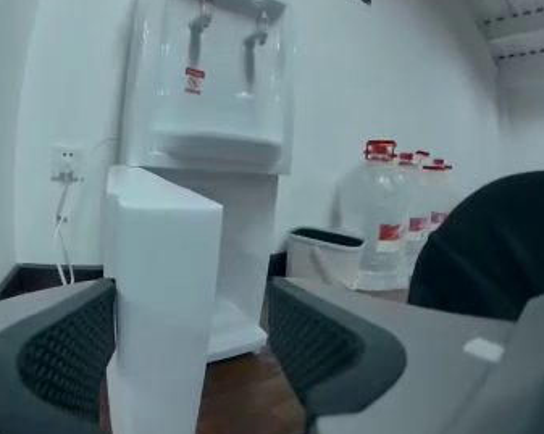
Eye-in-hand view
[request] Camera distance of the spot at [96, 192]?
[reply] 51.5 centimetres
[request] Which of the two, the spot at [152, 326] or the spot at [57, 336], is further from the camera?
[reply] the spot at [152, 326]
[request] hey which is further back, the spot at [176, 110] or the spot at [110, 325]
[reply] the spot at [176, 110]
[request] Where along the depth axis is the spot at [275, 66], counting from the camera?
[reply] 42.5 centimetres
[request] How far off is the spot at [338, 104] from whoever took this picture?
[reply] 98.7 centimetres
